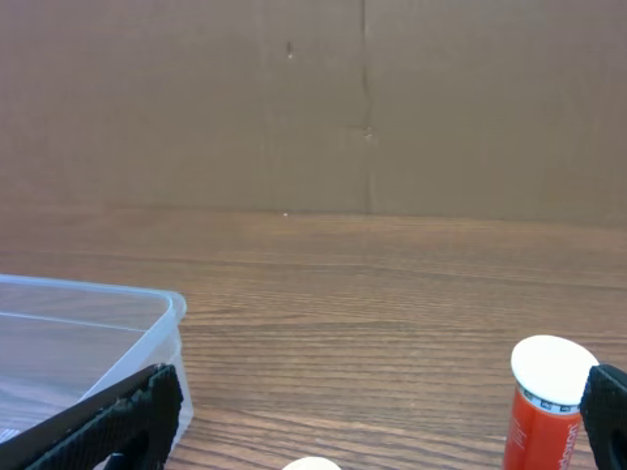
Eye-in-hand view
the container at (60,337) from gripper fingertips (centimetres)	33.1
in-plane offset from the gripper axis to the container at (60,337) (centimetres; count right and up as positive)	(-24.1, -13.4)
